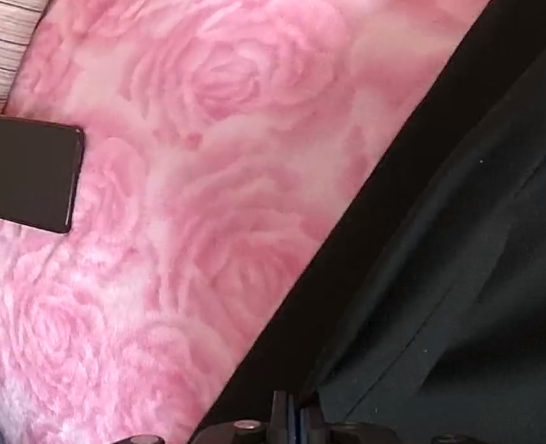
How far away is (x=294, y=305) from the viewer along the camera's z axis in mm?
198

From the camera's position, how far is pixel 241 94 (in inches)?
8.03

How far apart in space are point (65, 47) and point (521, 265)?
0.27m

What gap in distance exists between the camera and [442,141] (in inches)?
6.58

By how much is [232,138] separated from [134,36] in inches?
3.42

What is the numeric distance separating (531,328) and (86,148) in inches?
9.15

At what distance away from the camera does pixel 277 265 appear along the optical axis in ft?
0.67

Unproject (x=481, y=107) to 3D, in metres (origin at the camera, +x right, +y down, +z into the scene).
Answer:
(0.075, -0.044, 0.161)

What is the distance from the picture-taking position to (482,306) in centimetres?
16.3

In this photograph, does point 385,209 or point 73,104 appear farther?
point 73,104

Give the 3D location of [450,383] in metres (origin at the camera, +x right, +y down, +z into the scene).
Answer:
(0.069, 0.061, 0.170)

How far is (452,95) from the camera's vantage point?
0.17 metres

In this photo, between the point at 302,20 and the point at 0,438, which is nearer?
the point at 302,20

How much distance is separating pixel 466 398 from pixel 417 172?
8.9cm

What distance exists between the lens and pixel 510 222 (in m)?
0.16

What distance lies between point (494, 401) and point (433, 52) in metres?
0.14

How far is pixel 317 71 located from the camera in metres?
0.19

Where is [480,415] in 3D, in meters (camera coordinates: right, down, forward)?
(0.081, 0.073, 0.163)

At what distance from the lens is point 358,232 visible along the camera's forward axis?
0.603 ft

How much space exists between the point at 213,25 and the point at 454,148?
122mm
